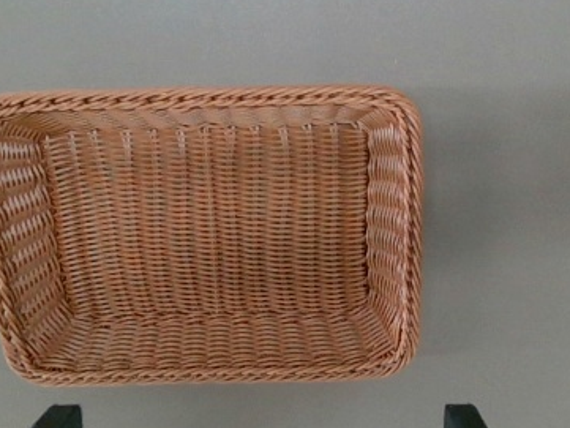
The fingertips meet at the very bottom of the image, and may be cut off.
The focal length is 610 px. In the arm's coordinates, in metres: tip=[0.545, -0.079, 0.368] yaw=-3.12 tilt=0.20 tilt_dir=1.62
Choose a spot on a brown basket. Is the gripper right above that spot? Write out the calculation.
Brown basket: pixel (183, 234)
Where the gripper would land: (287, 138)
Gap right in the picture ≈ -0.093 m
Gap up in the picture ≈ -0.083 m
Picture right, in the arm's axes = (cos(yaw), sin(yaw)) = (cos(-3.12), sin(-3.12)) = (-1.000, -0.022)
Picture up, in the arm's axes = (-sin(yaw), cos(yaw)) = (0.022, -1.000)
Move = gap right × picture right + gap up × picture up = -0.093 × (-1.000, -0.022) + (-0.083) × (0.022, -1.000) = (0.091, 0.085) m
Goal = tip + move = (0.545, -0.079) + (0.091, 0.085) = (0.636, 0.006) m
Length of the move = √(0.091² + 0.085²) = 0.125 m
Lined up (within 0.02 m)? 0.125 ≥ 0.02, so no
